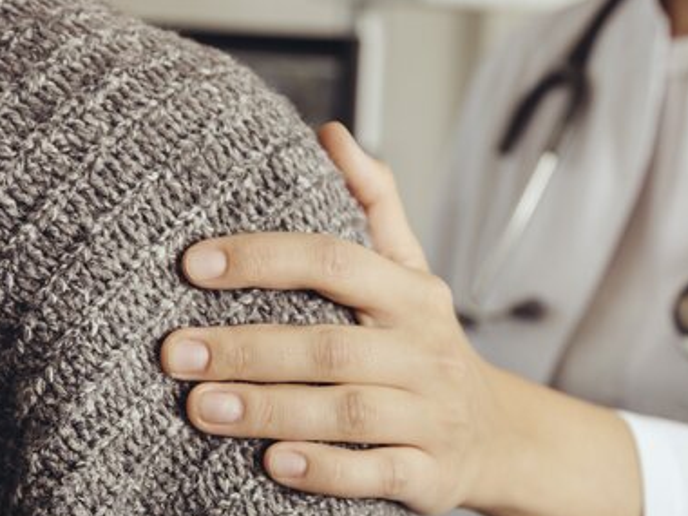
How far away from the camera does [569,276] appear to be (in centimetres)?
123

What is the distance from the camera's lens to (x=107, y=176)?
0.58 meters

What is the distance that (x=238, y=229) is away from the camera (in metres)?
0.60

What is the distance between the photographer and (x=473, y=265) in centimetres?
136

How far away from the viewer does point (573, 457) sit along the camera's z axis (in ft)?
2.80

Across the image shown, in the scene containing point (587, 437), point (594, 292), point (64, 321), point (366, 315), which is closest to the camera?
point (64, 321)

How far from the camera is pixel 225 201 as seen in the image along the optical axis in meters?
0.60

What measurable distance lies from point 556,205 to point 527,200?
0.03 m

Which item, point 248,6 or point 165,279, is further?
point 248,6

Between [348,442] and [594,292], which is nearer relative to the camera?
[348,442]

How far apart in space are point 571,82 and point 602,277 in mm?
204

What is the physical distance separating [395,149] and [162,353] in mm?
2298

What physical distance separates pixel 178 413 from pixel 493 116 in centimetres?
89

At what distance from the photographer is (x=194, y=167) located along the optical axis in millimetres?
593

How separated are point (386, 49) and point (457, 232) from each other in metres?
1.45

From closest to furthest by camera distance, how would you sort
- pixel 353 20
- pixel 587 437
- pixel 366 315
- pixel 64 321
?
pixel 64 321, pixel 366 315, pixel 587 437, pixel 353 20

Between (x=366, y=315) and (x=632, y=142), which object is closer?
(x=366, y=315)

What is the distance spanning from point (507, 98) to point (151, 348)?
0.89m

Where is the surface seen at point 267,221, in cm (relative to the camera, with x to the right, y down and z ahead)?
(-3, -2, 61)

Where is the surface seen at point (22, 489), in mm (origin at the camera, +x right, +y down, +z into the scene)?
(-123, 89, 563)

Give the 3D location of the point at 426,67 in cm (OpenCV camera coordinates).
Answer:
(16, -37, 287)

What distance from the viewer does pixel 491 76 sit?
1468 mm

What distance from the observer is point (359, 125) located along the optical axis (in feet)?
6.75
